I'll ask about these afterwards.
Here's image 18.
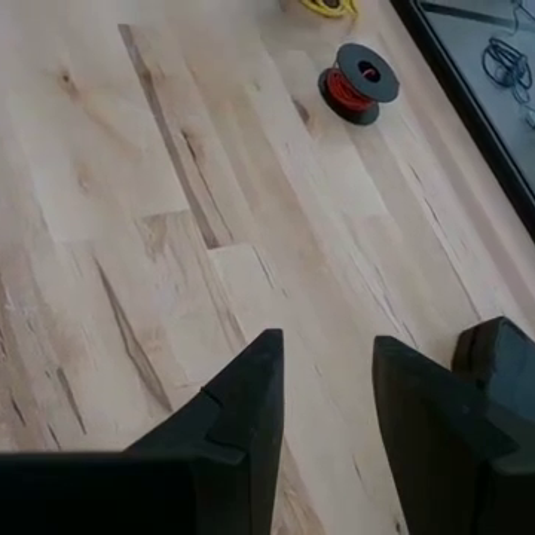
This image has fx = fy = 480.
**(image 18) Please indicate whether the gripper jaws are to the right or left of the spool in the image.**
left

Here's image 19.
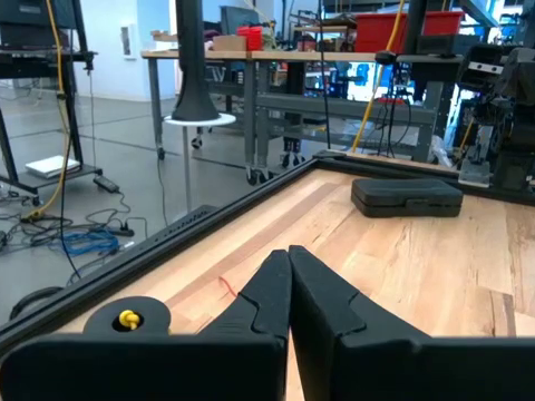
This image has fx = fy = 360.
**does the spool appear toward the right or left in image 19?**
left

